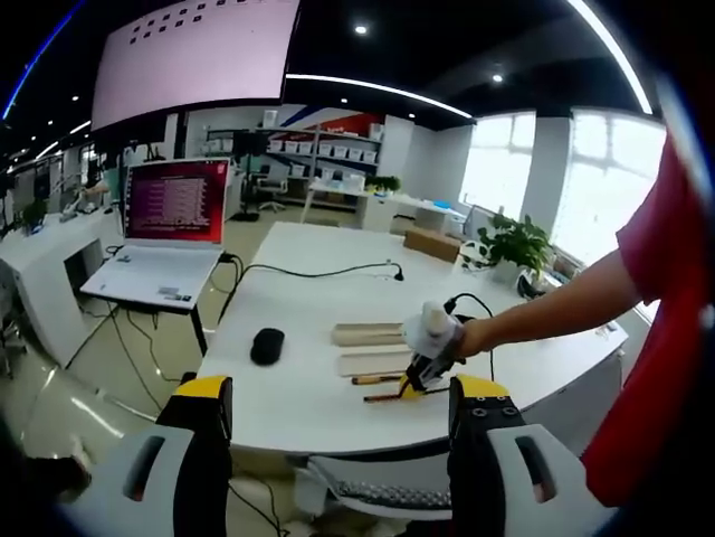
Measure the straight-line distance from the spot at <248, 369> to the black mouse at <267, 345>. Report lengths in cm.
distance from the spot at <248, 369> to the black mouse at <267, 345> is roughly 6.4 cm
Estimate the distance that separates the laptop at <168, 224> and the case at <366, 365>. Report lengths in cm.
The segment joining the laptop at <168, 224> and the case at <366, 365> has a length of 63.0 cm.
quick q: the spot at <379, 329> under 30 cm from the cam? Write 1 for yes and 0 for no.
0
Quick one: depth of the black mouse at <267, 345>? Report lengths in cm.
The black mouse at <267, 345> appears at a camera distance of 43.3 cm.
Could you work out the distance between the spot at <366, 433> and the spot at <379, 329>? Report lengths in cm.
Between the spot at <366, 433> and the spot at <379, 329>, the distance is 27.3 cm.
